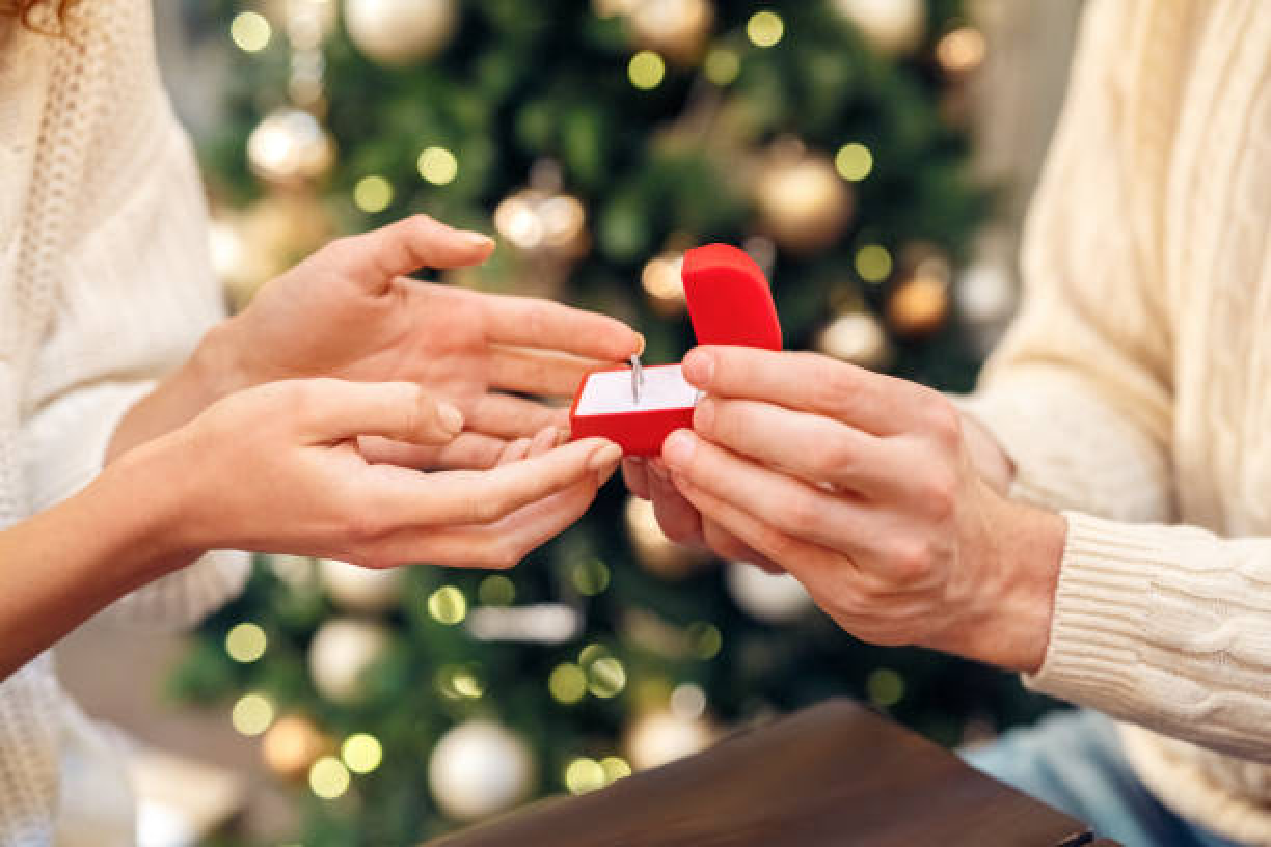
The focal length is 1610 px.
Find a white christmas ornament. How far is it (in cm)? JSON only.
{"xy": [480, 771], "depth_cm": 118.2}
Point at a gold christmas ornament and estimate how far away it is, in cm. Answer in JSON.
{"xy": [802, 200], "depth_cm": 114.5}
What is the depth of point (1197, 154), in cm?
83.9
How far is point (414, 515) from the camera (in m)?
0.661
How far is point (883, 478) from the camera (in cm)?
64.0
